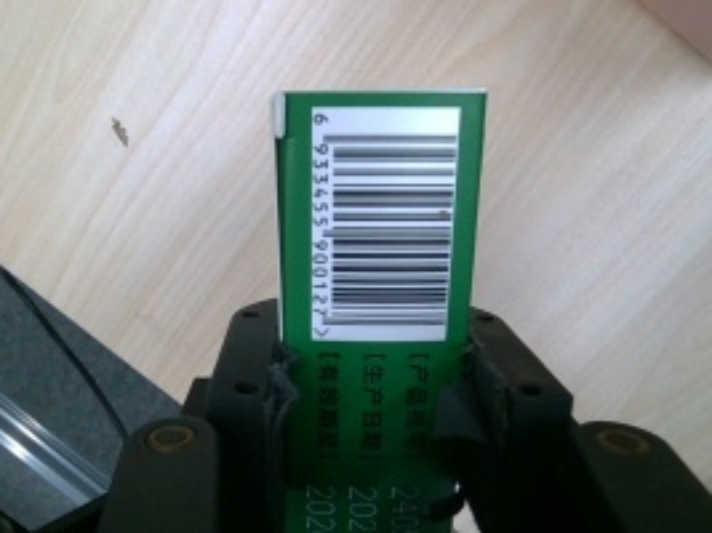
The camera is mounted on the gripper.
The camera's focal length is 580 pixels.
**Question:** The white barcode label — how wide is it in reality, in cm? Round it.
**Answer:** 2 centimeters

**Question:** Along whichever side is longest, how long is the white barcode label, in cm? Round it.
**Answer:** 3 centimeters

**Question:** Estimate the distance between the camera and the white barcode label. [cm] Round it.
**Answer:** 8 centimeters

